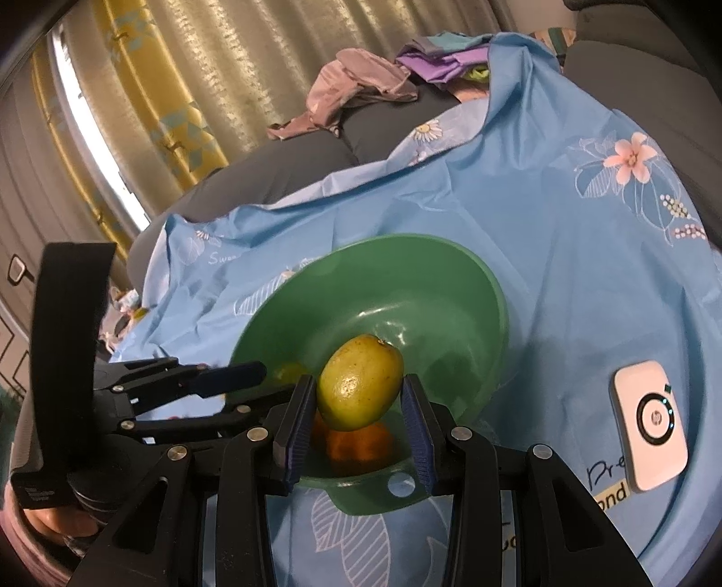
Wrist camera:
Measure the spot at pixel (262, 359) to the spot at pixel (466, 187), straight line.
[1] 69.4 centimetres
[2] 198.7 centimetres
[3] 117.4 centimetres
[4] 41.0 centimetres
[4]

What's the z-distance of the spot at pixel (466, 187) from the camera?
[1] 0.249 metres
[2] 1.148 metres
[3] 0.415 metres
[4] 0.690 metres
[3]

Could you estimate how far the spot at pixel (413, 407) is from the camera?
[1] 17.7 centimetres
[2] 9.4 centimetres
[2]

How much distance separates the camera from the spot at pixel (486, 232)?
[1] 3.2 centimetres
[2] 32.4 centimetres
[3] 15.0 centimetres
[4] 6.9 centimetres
[2]

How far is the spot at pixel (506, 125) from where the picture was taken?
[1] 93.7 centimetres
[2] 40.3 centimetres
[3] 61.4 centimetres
[2]

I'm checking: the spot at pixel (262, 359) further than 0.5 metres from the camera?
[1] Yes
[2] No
[2]

